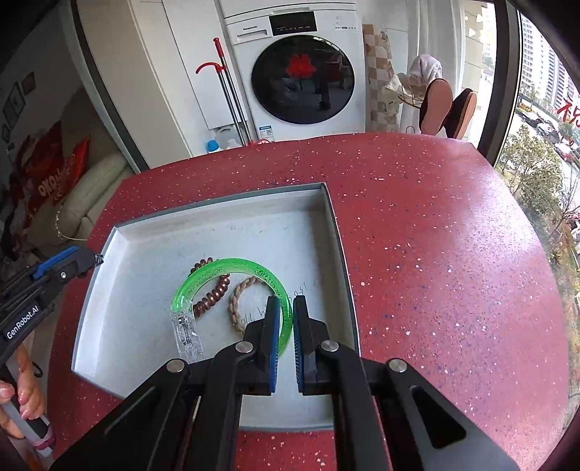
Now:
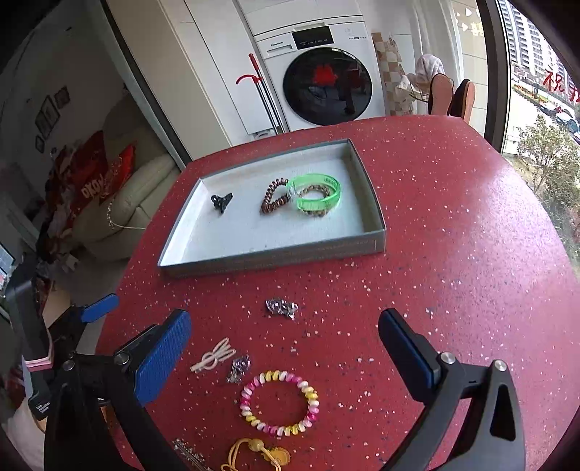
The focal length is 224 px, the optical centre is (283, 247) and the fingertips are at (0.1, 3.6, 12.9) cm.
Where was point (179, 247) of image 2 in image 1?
[91, 350]
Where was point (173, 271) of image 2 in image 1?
[88, 382]
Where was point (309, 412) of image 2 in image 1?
out of view
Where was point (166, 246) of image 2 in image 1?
[77, 340]
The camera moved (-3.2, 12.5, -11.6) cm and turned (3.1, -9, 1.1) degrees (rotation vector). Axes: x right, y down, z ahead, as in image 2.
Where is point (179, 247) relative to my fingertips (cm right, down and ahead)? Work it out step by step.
Match in image 1: (91, 350)
Lens distortion: too large to triangulate
Depth ~ 32.6 cm
Right of the camera ~ -16.5 cm
Down from the camera ~ 0.0 cm
Offset = (right, down, depth) - fingertips = (-16.5, 0.0, 32.6) - (0.1, 3.6, 12.9) = (-16.6, -3.6, 19.7) cm
Between the fingers? no
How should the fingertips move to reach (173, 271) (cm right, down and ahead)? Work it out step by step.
Match in image 1: (88, 382)
Lens distortion: too large to triangulate
Depth ~ 28.1 cm
Right of the camera ~ -15.2 cm
Down from the camera ~ 3.3 cm
Offset = (right, down, depth) - fingertips = (-15.2, 3.3, 28.1) - (0.1, 3.6, 12.9) = (-15.3, -0.3, 15.2) cm
Between the fingers? no
